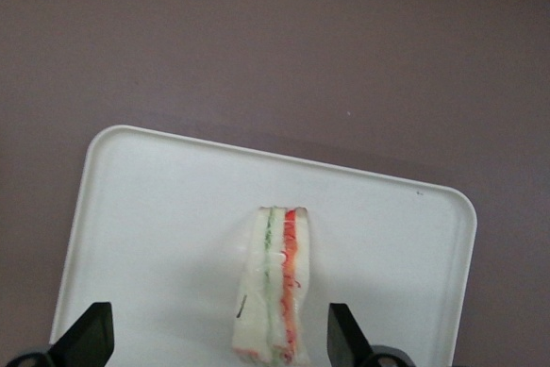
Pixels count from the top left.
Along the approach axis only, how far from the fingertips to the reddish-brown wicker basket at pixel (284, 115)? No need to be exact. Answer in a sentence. I can't find the reddish-brown wicker basket in this picture.
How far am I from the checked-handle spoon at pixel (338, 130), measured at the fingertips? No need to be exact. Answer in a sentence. I don't see a checked-handle spoon.
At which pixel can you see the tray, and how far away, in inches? (154, 224), 14 inches
